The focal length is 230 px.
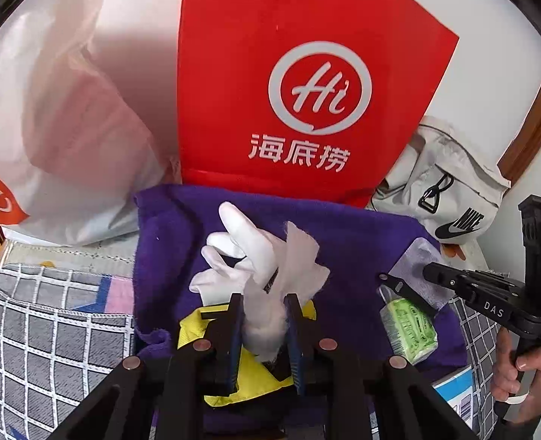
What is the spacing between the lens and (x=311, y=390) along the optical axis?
58mm

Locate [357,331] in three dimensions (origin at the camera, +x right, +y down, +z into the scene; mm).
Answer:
(88, 109, 200)

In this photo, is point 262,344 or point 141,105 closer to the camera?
point 262,344

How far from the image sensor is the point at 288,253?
5.68 inches

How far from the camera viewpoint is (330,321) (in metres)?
0.202

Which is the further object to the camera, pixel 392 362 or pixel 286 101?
pixel 286 101

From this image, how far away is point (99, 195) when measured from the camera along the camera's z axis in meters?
0.152

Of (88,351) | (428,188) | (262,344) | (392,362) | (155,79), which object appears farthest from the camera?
(428,188)

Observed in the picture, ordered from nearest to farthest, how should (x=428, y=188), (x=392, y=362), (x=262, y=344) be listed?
(x=392, y=362) < (x=262, y=344) < (x=428, y=188)

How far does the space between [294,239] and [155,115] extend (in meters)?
0.235

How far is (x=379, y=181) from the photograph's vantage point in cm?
24.6

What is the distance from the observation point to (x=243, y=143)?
0.651 feet

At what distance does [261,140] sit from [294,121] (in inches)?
1.32

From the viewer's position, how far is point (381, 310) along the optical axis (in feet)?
0.716

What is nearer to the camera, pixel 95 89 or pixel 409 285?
pixel 95 89

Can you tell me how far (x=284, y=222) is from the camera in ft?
0.823

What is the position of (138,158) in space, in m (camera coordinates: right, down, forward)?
(-0.119, -0.059, 0.181)

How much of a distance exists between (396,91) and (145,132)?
22.9 centimetres

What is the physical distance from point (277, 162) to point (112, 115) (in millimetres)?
154

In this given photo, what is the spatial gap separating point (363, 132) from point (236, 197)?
5.52 inches

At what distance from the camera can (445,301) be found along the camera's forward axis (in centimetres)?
21.1

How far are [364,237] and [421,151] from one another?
138 millimetres

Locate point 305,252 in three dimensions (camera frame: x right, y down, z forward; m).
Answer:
(0.024, 0.021, 0.151)
